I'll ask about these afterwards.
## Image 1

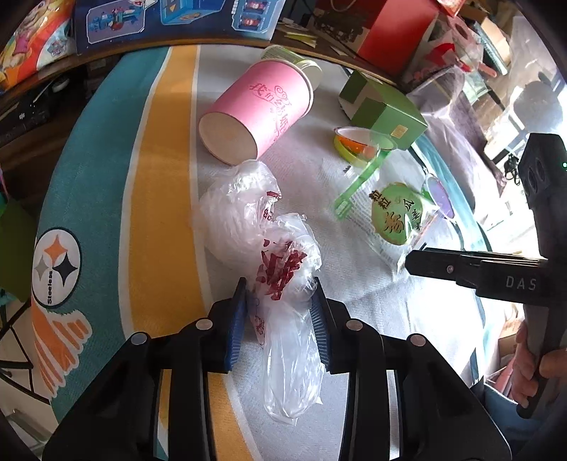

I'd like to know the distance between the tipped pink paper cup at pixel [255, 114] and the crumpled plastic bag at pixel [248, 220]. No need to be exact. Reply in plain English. They're about 7 centimeters apart.
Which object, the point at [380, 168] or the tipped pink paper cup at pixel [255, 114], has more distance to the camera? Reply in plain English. I'd go with the point at [380, 168].
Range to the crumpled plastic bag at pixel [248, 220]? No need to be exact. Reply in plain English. I'd estimate 11 centimeters.
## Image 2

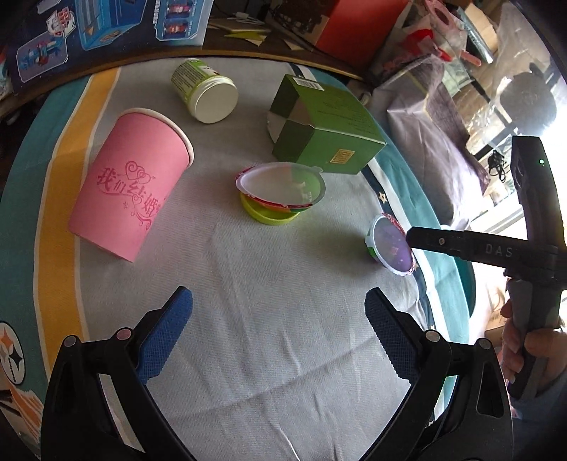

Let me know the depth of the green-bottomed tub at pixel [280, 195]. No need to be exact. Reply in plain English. The green-bottomed tub at pixel [280, 195] sits about 17 centimeters away.
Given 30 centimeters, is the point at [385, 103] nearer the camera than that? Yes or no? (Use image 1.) yes
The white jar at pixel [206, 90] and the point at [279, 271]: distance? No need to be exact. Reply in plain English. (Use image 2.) About 18 centimeters, straight-line.
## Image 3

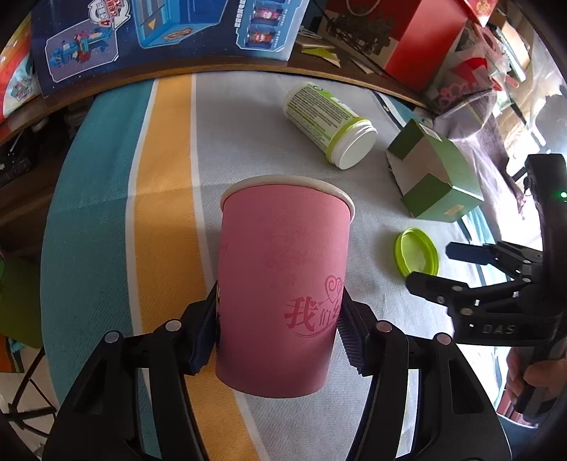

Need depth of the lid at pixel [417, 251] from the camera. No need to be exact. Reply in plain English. I'd say 18 centimeters.
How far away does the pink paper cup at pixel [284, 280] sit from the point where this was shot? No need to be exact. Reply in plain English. It's roughly 8 centimeters from the lens.
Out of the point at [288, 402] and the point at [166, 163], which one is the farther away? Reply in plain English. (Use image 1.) The point at [166, 163] is more distant.
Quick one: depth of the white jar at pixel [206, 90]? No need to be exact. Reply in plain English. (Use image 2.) 17 centimeters.
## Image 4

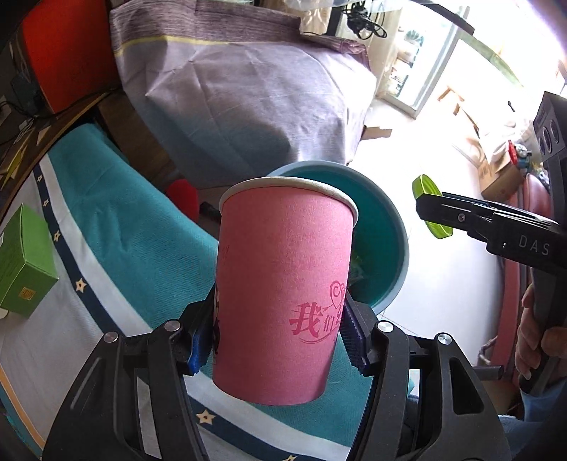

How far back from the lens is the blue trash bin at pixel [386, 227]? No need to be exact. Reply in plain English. The blue trash bin at pixel [386, 227] sits about 31 centimeters away.
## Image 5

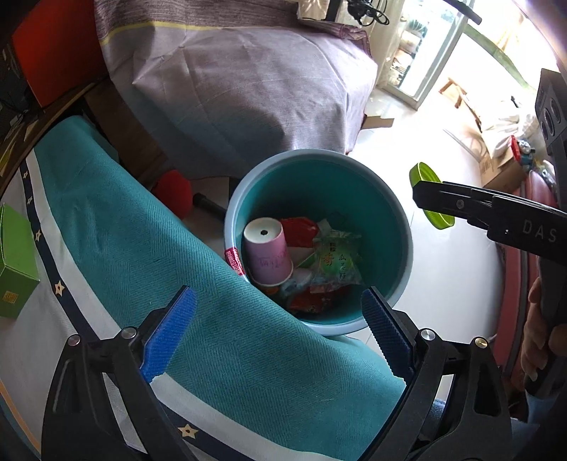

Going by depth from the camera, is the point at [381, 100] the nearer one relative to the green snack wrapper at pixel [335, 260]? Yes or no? no
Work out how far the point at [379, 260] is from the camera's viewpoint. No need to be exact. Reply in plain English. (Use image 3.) Approximately 16 centimeters.
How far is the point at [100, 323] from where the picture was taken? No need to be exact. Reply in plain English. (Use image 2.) Estimated at 10 centimeters.
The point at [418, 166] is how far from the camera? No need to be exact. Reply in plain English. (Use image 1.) 27 centimeters, roughly.
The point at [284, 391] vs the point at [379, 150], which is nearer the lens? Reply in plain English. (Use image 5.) I'd say the point at [284, 391].
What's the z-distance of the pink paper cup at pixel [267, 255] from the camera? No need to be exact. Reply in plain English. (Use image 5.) Depth: 30 centimeters.
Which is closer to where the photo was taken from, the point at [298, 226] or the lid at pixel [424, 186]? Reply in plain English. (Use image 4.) It's the point at [298, 226].
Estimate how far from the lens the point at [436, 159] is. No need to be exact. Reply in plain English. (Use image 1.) It's roughly 32 centimeters from the lens.
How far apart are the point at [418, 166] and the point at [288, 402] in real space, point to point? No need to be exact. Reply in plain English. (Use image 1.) Around 33 centimeters, point to point.
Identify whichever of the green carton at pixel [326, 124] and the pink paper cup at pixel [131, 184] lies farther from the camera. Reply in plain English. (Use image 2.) The green carton sits farther back.
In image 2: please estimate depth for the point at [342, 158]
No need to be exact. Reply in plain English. The depth is 21 centimeters.
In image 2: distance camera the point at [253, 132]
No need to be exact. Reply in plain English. Roughly 22 centimeters.
